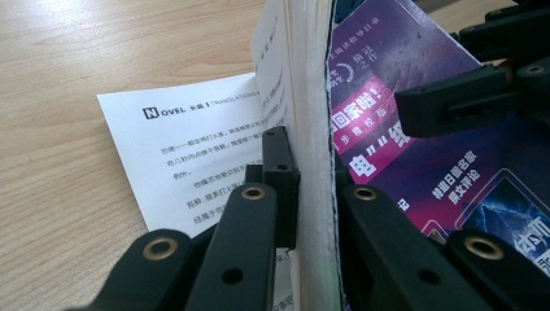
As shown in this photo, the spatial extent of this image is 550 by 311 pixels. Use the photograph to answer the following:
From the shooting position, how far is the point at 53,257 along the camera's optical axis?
9.7cm

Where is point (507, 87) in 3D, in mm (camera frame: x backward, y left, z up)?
(-108, -91, 26)

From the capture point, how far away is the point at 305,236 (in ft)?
0.26

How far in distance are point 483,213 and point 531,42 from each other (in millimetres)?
96

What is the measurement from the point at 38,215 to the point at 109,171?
0.03 meters

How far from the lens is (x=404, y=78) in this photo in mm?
150

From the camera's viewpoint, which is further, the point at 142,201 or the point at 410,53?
the point at 410,53

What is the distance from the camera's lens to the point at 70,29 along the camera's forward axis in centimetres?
16.5

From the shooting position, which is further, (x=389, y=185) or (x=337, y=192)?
(x=389, y=185)

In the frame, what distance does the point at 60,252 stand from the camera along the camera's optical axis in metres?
0.10

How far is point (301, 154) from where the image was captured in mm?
83

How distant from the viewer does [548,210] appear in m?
0.11

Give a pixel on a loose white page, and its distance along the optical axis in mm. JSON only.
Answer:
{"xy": [188, 141], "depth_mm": 135}

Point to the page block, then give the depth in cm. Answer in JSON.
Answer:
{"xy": [310, 97], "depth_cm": 7.7}

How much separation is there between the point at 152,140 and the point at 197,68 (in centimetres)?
5.8

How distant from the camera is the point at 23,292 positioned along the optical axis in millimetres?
90

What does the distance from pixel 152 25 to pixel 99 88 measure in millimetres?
64

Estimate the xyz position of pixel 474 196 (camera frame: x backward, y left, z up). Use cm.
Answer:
(-12.5, -9.0, -1.9)

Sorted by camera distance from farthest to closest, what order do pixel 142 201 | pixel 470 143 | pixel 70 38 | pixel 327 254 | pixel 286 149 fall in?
pixel 70 38, pixel 470 143, pixel 142 201, pixel 286 149, pixel 327 254
